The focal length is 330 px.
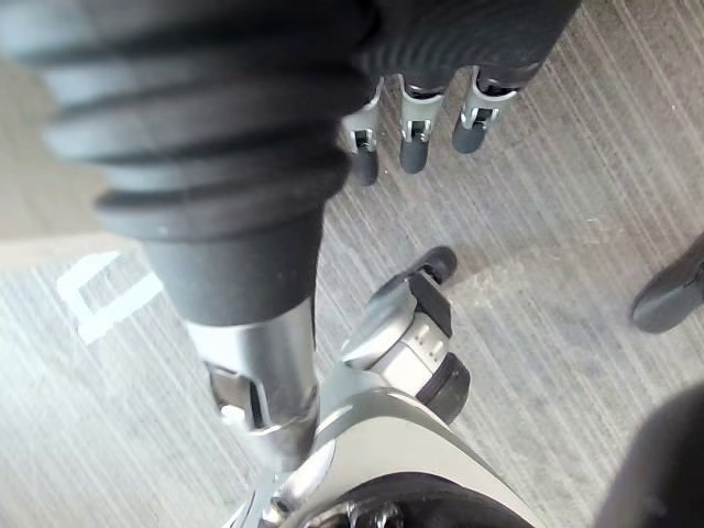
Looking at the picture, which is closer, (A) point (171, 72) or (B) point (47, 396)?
(A) point (171, 72)

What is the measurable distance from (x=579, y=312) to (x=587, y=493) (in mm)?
346

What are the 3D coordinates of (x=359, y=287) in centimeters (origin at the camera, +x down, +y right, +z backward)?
(1.8, 2.8, -59.9)

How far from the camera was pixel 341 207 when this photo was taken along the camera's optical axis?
576 mm

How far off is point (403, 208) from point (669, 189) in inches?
15.52

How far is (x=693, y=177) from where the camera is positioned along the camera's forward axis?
483 mm

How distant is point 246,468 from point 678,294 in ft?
2.682

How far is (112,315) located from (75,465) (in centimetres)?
43.6

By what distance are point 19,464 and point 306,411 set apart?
1234mm

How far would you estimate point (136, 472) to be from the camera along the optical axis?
2.514 feet

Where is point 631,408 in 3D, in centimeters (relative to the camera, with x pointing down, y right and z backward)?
(22.3, 49.0, -56.1)

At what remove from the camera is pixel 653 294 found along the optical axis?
1.663ft

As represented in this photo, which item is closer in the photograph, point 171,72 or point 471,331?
point 171,72

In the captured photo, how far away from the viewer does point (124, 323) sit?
69.1 cm

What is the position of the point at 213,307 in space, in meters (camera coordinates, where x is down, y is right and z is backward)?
(0.006, -0.024, -0.062)

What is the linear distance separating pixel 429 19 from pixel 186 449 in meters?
0.860

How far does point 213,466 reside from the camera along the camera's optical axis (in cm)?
71.7

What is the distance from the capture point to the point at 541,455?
60.6cm

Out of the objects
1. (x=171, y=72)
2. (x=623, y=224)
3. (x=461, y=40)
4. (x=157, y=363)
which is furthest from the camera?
(x=157, y=363)

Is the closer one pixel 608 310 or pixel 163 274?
pixel 163 274

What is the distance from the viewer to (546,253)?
1.771 feet

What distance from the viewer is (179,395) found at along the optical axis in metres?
0.698

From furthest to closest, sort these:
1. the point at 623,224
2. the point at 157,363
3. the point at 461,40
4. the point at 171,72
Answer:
the point at 157,363 → the point at 623,224 → the point at 461,40 → the point at 171,72
